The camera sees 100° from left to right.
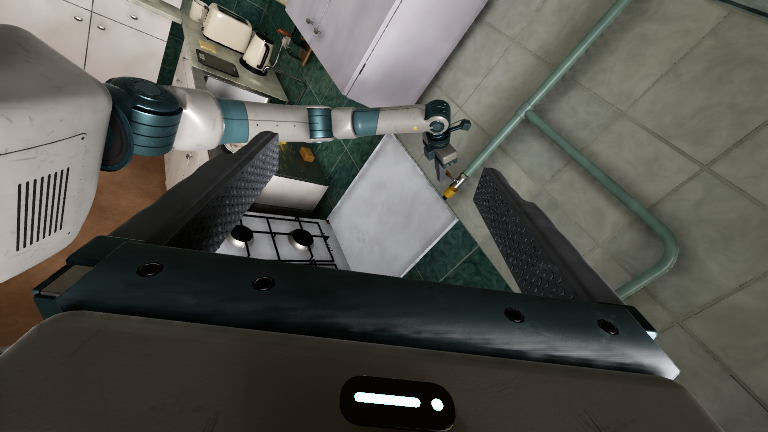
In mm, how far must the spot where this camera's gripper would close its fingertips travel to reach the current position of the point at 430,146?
764

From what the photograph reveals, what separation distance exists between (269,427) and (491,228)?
0.508 feet

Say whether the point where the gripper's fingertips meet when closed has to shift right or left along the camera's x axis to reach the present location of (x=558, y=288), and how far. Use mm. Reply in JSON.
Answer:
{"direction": "right", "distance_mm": 65}

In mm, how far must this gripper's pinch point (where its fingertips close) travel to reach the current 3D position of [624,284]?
769

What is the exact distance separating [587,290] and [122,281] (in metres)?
0.129

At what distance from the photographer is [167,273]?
0.069 m

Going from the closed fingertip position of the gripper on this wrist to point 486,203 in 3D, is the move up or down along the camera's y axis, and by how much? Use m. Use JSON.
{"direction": "down", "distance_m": 0.023}

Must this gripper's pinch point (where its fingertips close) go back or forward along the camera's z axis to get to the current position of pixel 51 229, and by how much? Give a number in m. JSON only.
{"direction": "forward", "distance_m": 0.259}

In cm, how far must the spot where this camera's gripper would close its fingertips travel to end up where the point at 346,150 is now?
145.3

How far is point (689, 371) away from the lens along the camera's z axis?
0.664 meters

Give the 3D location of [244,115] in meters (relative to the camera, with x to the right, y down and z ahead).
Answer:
(-0.298, -0.215, 0.686)

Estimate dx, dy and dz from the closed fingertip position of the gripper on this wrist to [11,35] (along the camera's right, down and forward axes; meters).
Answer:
(-0.457, -0.192, 0.190)

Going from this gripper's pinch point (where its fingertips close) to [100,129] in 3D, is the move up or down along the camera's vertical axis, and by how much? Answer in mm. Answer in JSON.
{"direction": "up", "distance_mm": 89}

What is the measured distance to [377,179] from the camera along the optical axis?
49.44 inches

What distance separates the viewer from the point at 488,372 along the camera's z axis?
61 mm

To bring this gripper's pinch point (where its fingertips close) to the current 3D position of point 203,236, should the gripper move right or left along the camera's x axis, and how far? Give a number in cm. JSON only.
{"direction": "left", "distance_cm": 6.4}

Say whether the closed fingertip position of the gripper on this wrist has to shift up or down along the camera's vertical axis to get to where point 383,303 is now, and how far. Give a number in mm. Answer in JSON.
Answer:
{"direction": "down", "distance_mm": 50}

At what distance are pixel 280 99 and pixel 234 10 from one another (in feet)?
3.769

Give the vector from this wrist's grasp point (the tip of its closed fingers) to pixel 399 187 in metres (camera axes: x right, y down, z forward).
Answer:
(0.058, -0.073, 0.959)

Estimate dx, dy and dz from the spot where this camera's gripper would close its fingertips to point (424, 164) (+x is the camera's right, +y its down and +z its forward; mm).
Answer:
(158, -168, 1033)
